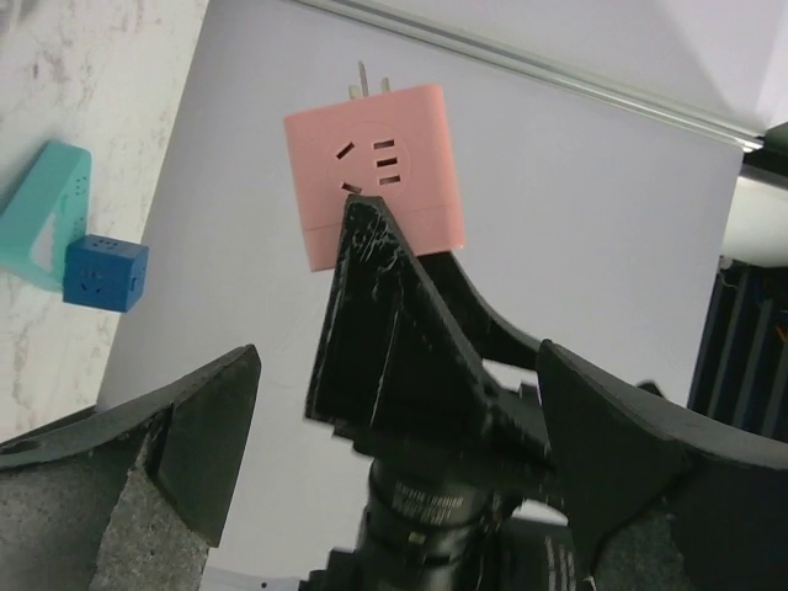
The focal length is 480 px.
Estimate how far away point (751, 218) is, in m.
1.495
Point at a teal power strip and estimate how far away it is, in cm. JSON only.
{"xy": [44, 216], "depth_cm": 40.4}
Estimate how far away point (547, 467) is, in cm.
16.6
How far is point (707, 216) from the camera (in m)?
0.848
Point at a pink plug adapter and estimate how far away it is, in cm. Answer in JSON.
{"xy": [382, 144], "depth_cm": 17.4}
